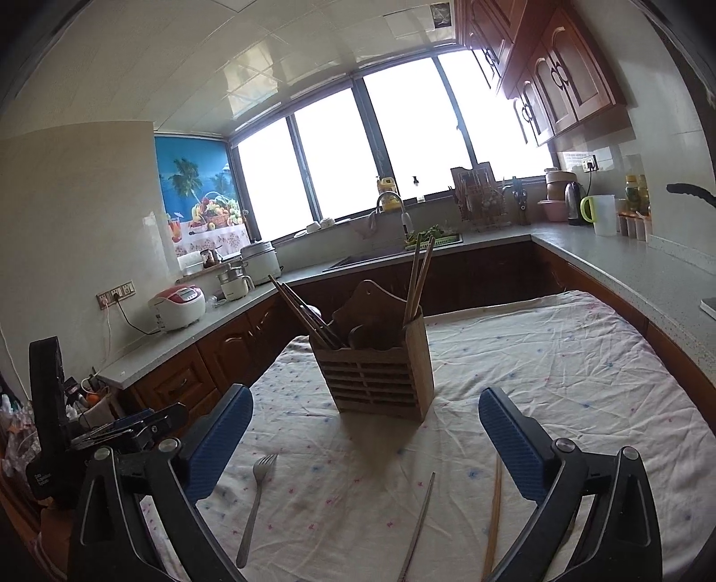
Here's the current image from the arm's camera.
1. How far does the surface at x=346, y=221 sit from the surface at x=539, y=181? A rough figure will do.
1.4 metres
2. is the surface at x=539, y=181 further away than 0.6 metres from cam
yep
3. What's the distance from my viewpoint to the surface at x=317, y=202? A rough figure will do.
2.2 metres
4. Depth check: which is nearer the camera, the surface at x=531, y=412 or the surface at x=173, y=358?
the surface at x=531, y=412
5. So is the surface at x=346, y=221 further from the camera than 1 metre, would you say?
yep
